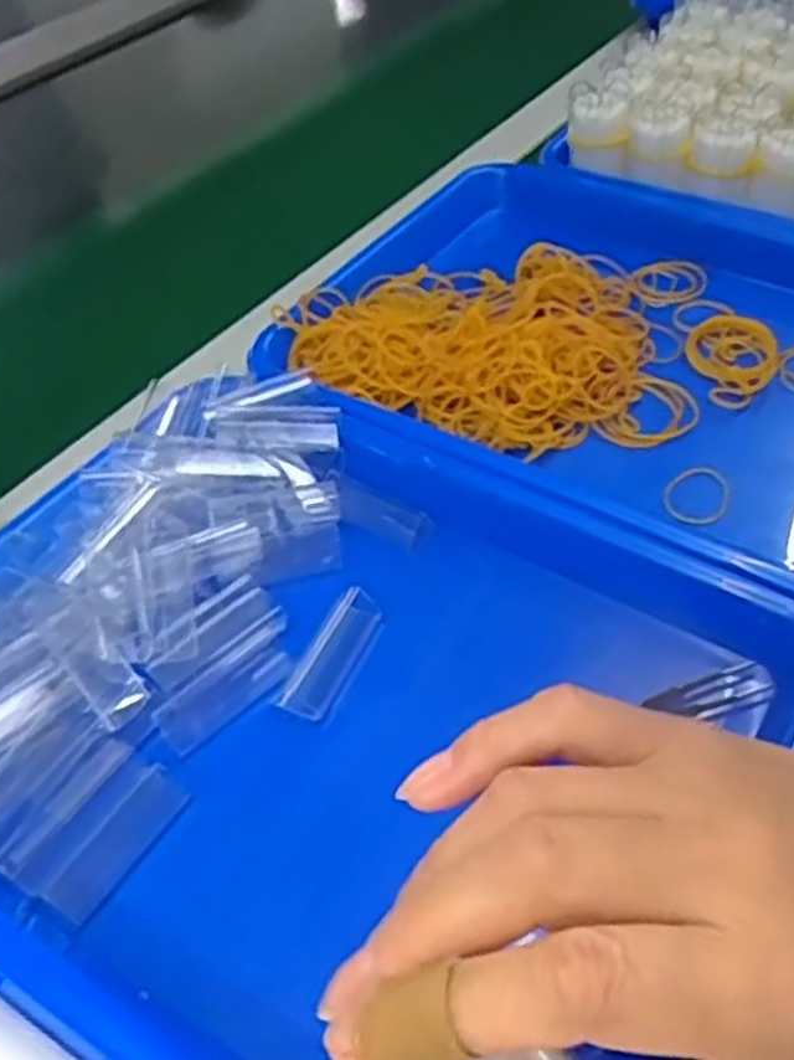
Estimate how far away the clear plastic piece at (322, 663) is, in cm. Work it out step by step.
Edges: (368, 596), (294, 715)
True size ≈ 5.6 cm
Size in the image = √((368 − 294)² + (715 − 596)²) = 140 px
Focal length ≈ 940 px
Depth = focal length × true size ÷ size in the image = 940 × 5.6 ÷ 140 = 37.6 cm
